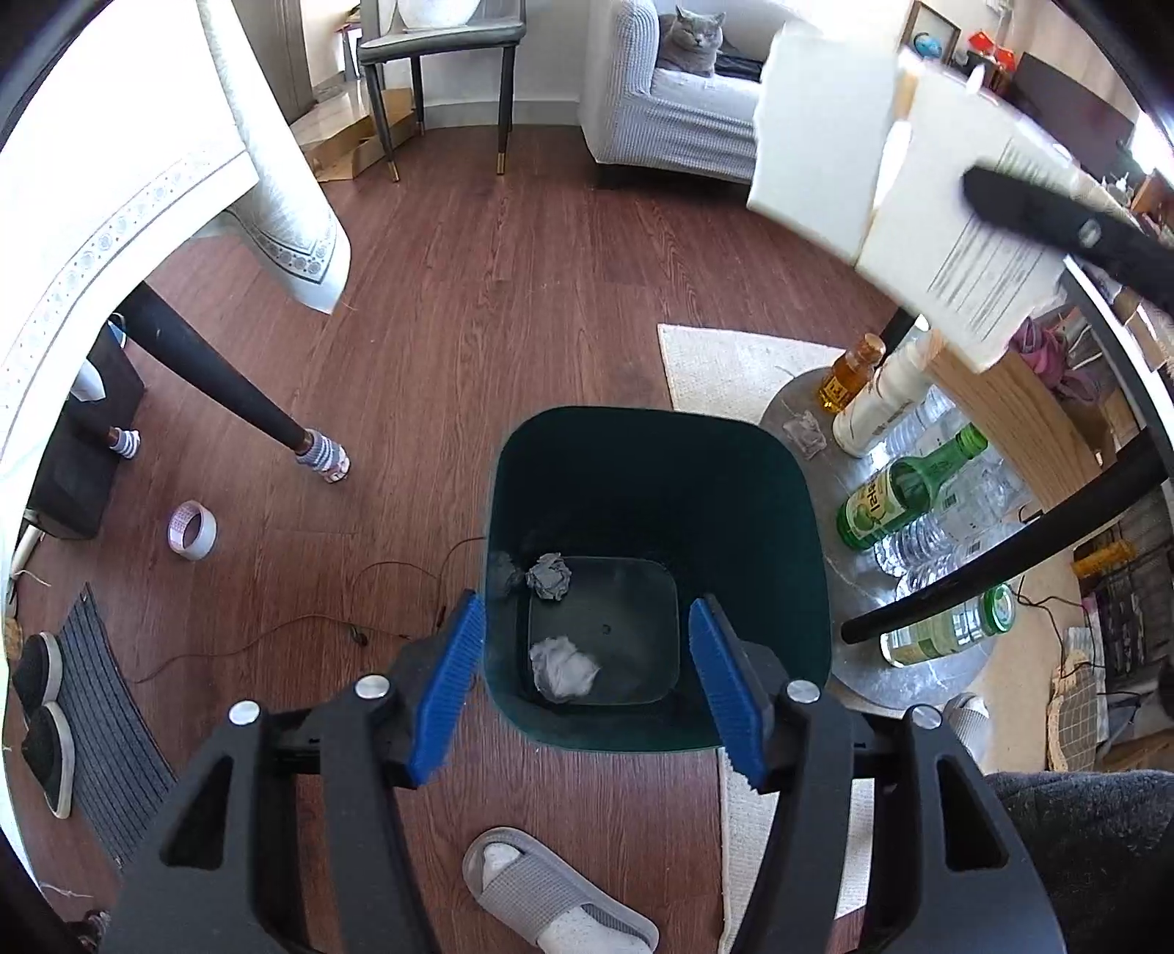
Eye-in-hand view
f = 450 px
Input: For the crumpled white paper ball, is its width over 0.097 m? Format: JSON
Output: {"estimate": false}
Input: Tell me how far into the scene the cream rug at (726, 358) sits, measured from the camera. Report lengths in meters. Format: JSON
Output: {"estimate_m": 0.722}
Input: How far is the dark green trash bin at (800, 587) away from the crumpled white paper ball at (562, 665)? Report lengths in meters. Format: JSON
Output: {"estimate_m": 0.284}
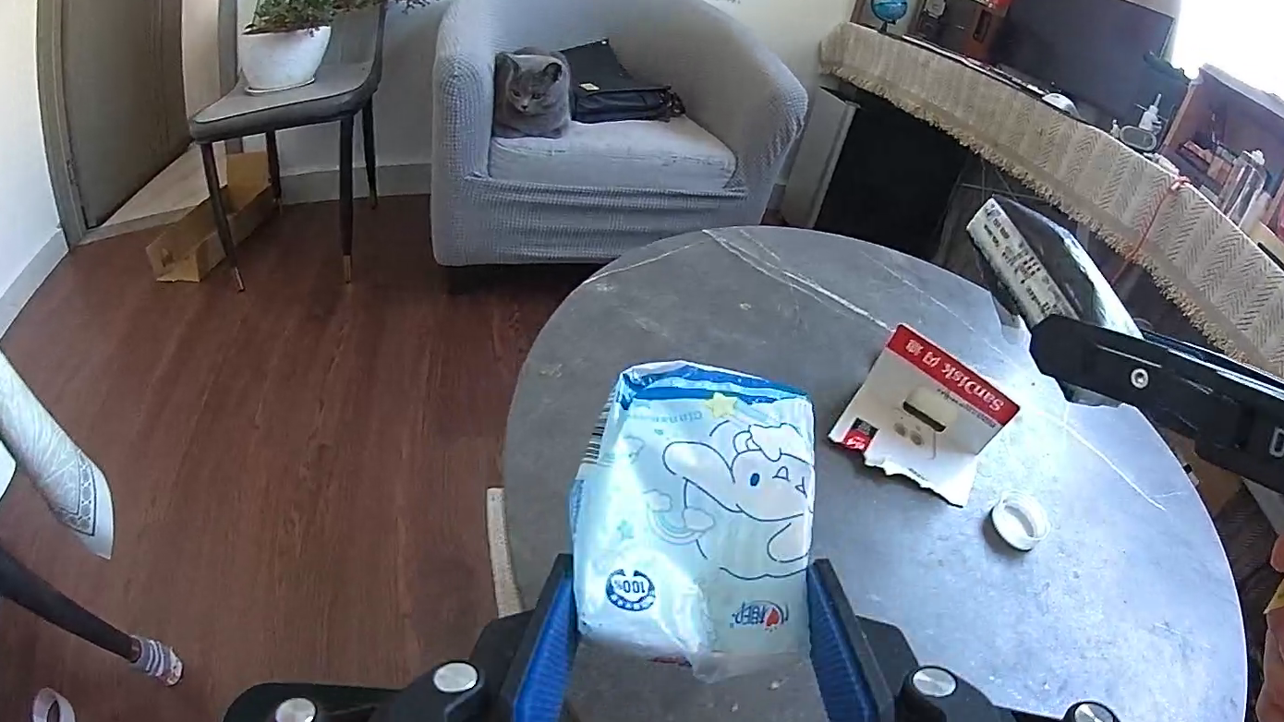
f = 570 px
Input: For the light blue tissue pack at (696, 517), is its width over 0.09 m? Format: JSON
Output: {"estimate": false}
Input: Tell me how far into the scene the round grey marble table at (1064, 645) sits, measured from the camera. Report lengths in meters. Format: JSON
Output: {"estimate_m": 0.199}
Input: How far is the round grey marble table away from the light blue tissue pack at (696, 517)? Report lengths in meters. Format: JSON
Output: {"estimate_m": 0.197}
